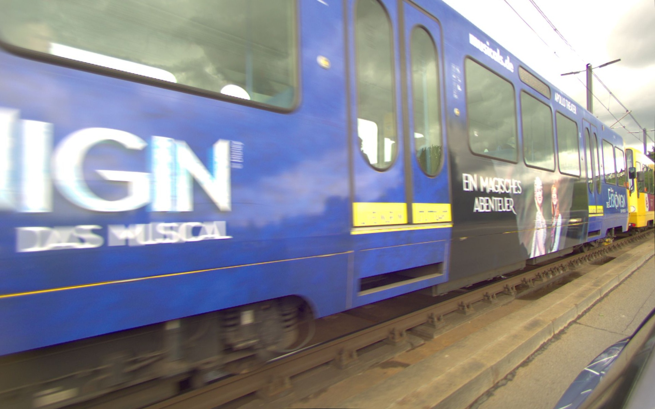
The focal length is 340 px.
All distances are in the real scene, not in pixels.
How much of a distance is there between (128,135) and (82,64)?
328mm

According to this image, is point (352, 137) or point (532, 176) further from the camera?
point (532, 176)

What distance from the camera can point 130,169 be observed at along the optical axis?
1.61 m

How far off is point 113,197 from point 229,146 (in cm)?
63

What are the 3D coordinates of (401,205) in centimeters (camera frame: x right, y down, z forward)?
(66, 4, 288)

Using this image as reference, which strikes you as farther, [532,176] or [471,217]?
[532,176]

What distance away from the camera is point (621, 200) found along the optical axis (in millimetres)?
9320

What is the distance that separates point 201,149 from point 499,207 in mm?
3634

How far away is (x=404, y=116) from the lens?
291cm

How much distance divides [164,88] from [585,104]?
8793 millimetres

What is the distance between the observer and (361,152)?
2.56m

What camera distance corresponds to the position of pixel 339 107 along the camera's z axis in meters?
2.50

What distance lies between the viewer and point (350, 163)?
8.31 ft

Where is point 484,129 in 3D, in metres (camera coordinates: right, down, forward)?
(4.19, -1.77, 8.77)

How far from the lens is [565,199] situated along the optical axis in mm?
6020

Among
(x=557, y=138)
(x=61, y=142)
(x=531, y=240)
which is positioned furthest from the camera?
(x=557, y=138)

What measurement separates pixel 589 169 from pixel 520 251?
4148 millimetres

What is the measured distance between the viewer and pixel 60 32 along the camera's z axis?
1416 mm

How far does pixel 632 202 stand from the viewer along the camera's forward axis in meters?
10.7

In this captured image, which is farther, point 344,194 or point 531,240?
point 531,240

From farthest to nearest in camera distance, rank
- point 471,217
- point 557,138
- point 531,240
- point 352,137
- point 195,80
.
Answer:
1. point 557,138
2. point 531,240
3. point 471,217
4. point 352,137
5. point 195,80

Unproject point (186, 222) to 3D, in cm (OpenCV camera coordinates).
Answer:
(-70, 10, 172)

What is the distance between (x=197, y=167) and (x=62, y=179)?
581 mm
